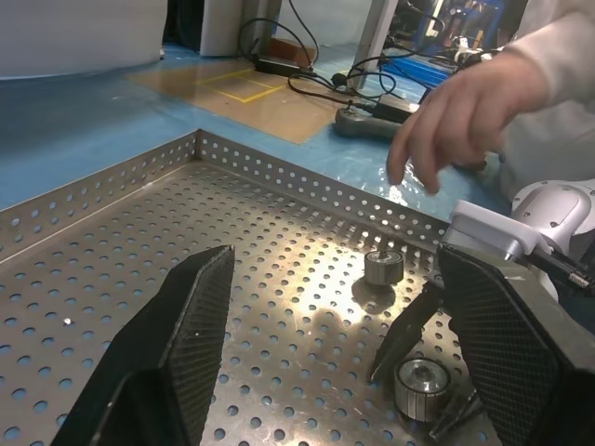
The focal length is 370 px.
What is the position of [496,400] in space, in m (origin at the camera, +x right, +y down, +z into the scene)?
(0.040, 0.035, 0.074)

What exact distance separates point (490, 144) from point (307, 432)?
0.234m

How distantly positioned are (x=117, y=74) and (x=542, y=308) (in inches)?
28.16

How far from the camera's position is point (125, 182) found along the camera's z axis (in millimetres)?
332

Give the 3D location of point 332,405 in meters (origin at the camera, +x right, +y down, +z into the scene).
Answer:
(0.018, 0.105, 0.214)

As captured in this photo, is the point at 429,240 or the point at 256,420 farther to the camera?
the point at 429,240

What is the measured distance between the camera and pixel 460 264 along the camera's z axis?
93mm

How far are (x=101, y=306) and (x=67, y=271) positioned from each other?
41 millimetres

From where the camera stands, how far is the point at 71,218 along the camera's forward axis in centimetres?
28.4

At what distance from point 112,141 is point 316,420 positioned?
0.373 m

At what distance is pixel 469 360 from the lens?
85 mm

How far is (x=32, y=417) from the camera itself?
173mm

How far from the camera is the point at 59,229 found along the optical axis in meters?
0.276

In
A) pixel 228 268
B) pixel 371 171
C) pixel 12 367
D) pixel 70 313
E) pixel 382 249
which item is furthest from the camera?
pixel 371 171

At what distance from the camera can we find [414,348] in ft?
0.869

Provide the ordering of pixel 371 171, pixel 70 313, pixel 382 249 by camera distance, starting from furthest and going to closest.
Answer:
pixel 371 171 > pixel 382 249 > pixel 70 313

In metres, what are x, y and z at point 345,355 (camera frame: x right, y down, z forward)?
(0.030, 0.087, 0.246)

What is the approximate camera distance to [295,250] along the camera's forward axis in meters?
0.331

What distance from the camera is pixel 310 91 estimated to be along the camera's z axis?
82.4 centimetres

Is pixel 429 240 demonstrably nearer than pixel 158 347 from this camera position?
No

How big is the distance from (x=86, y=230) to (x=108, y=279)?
0.057 m

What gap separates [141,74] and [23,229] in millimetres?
495

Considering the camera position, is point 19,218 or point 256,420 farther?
point 19,218
